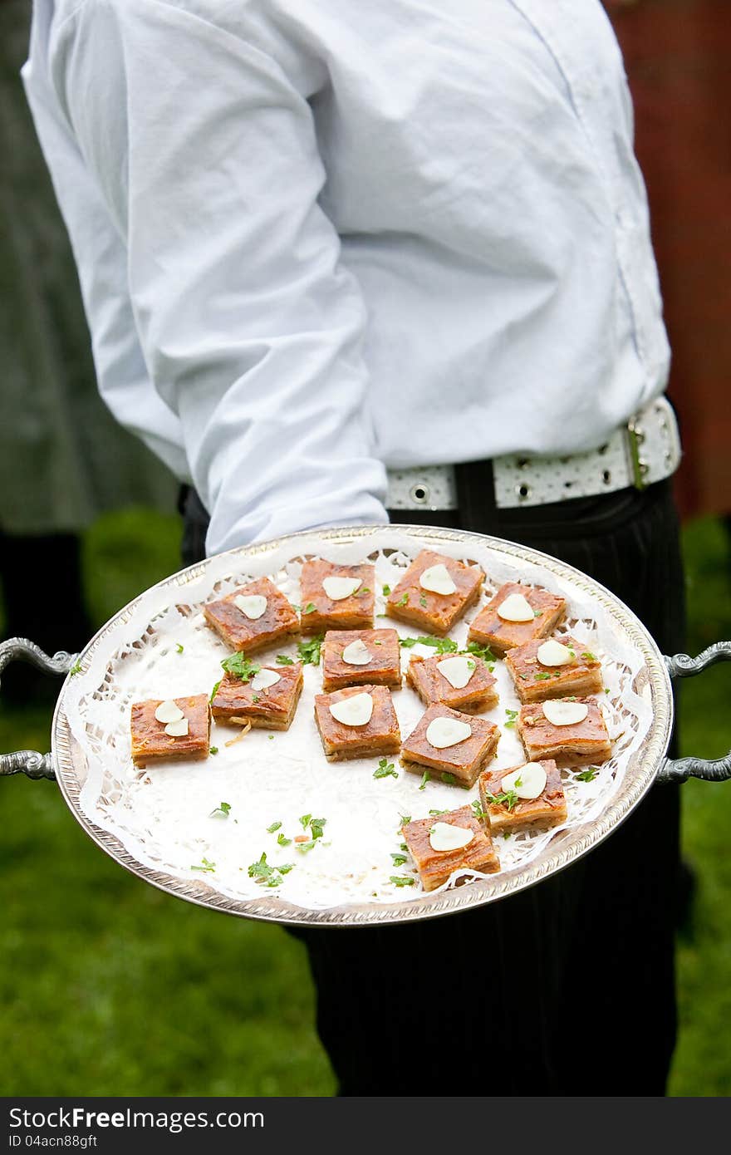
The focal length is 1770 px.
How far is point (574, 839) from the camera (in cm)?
101.3
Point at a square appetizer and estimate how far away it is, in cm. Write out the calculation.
Position in the image: (449, 847)
Edge pixels: (407, 846), (493, 847)
Span in the image = sqrt((493 - 407)^2 + (847 - 846)^2) = 86 px
Physical span: about 5.0 cm
Distance from the camera = focal length * physical span / span in the image = 1770 * 5.0 / 86 = 102.9 cm
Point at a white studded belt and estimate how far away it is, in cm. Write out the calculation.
Position in the image: (556, 474)
Edge pixels: (386, 501), (679, 446)
Span in the image = sqrt((679 - 386)^2 + (501 - 446)^2) = 298 px
Physical span: about 22.2 cm
Distance from the camera = focal length * physical span / span in the image = 1770 * 22.2 / 298 = 131.9 cm
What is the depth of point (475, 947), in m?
1.27
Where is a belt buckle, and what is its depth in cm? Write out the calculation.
Position in the image: (635, 453)
Edge pixels: (633, 417), (640, 489)
Span in the image = sqrt((640 - 633)^2 + (489 - 417)^2) = 72 px
Physical span: about 5.4 cm
Distance from the camera = focal length * physical span / span in the image = 1770 * 5.4 / 72 = 132.8 cm
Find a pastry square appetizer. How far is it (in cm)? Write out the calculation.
Position in the image: (450, 745)
Edge pixels: (401, 748), (497, 744)
Span in the image = sqrt((497 - 401)^2 + (748 - 744)^2) = 96 px
Physical span: about 6.0 cm
Distance from the camera = focal length * physical span / span in the image = 1770 * 6.0 / 96 = 110.6 cm
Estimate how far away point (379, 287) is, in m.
1.25
